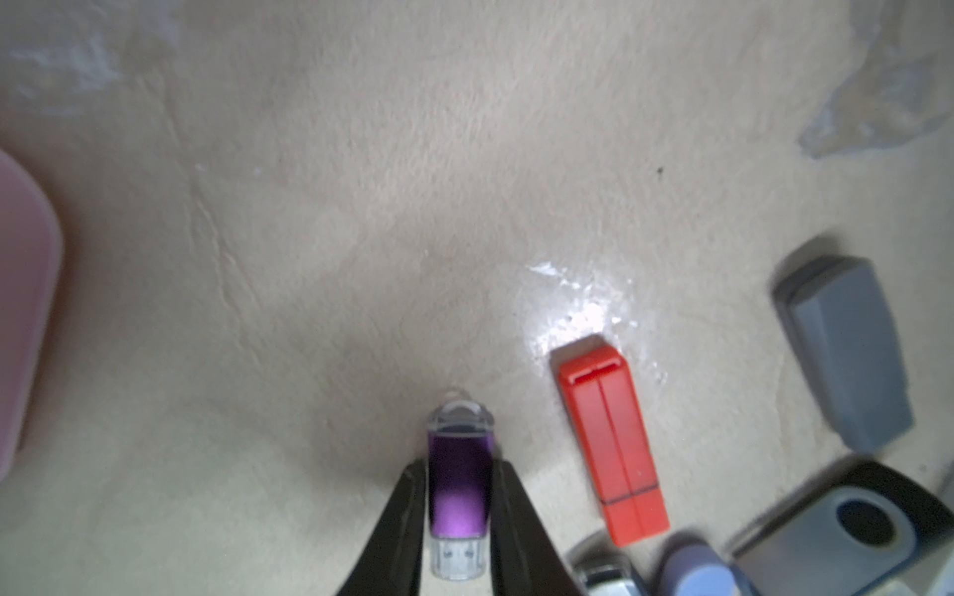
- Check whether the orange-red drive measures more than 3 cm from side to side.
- No
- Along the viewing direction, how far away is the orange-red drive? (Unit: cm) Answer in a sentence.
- The camera is 8.0 cm from the orange-red drive.
